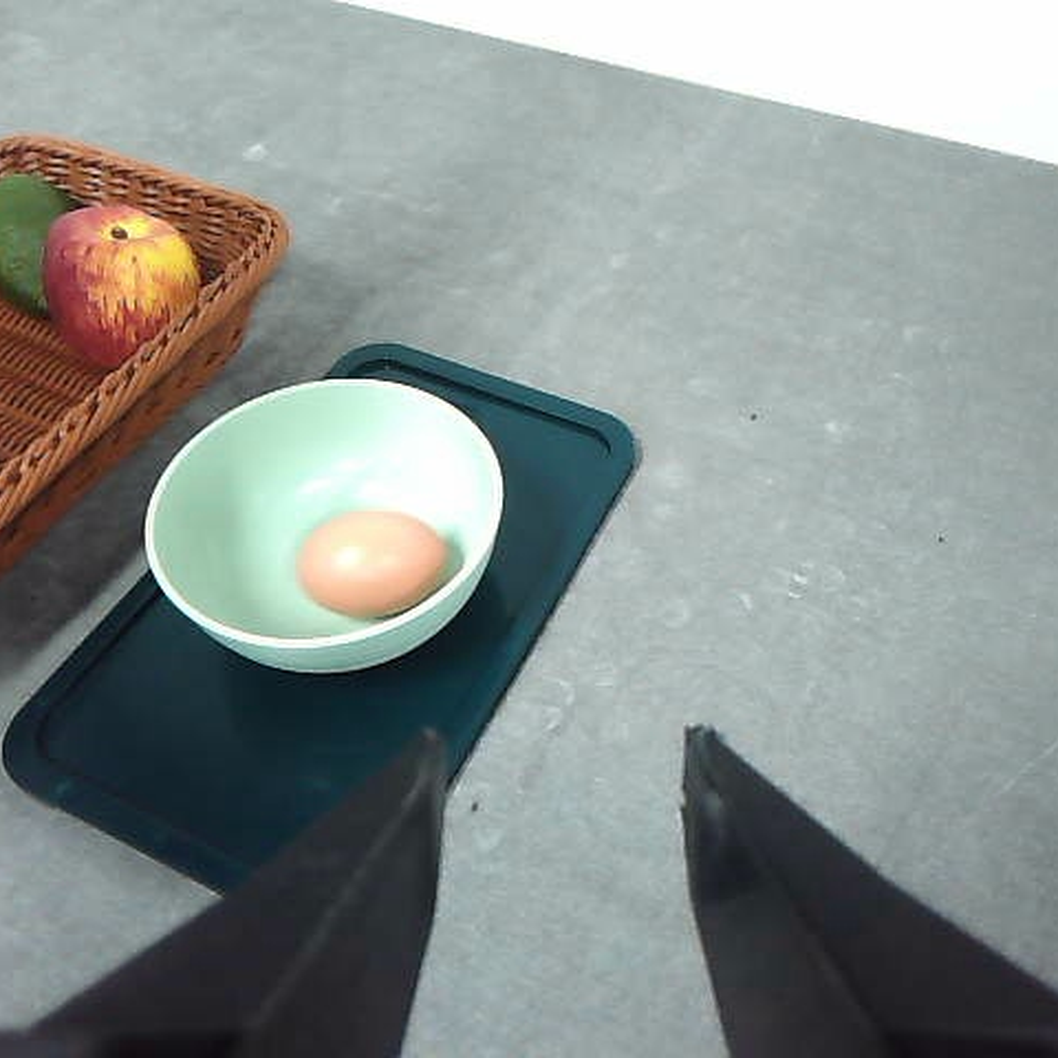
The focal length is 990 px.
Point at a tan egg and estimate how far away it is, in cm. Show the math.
Location: (371, 563)
Endpoints: (307, 596), (435, 532)
Size in pixels = √((435 - 307)² + (596 - 532)²) = 143 px
Real size ≈ 5.6 cm
Depth = focal length · real size / size in pixels = 990 · 5.6 / 143 = 38.8 cm
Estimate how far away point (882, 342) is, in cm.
52.9
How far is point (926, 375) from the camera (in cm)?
51.3
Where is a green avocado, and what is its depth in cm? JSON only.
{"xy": [20, 221], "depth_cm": 49.3}
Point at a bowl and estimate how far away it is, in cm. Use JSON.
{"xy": [258, 497], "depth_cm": 42.4}
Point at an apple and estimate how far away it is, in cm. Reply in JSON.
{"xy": [120, 274], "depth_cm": 45.0}
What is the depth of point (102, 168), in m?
0.518
